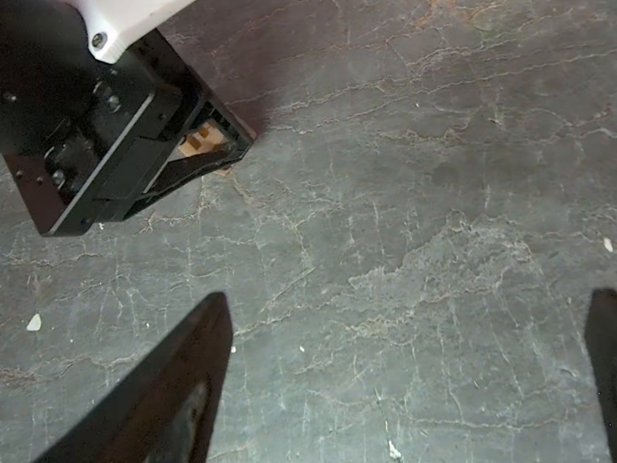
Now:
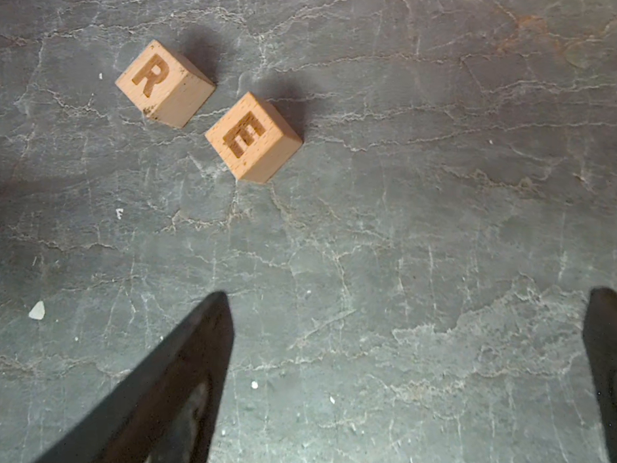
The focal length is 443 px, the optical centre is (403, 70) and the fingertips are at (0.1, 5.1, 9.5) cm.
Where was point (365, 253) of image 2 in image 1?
[319, 217]
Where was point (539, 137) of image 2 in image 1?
[457, 94]
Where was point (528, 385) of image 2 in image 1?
[468, 303]
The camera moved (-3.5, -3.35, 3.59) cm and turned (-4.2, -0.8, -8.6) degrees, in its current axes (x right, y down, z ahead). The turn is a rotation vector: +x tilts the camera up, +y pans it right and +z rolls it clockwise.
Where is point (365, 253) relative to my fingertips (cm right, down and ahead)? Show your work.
Same point in image 1: (319, 217)
Lens distortion: small
With the camera's turn undone = (319, 217) rotated by (4.2, 0.8, 8.6) degrees = (309, 168)
Disparity in y = 168 - 253 = -85 px
Pixels from centre = 168 - 70 = 98 px
Depth = (focal length × move down - pixels from centre × move ahead) / disparity = (443 × (-3.35) - 98 × 3.59) / (-85) = (-1484.05 - 351.82) / (-85) = -1835.87 / (-85) = 21.6 cm
Right of the camera ≈ -1.8 cm
Down from the camera ≈ 8.3 cm
Offset = (right, down, depth) - fingertips = (-1.8, 8.3, 21.6) - (0.1, 5.1, 9.5) = (-1.9, 3.2, 12.1) cm
Between the fingers? no
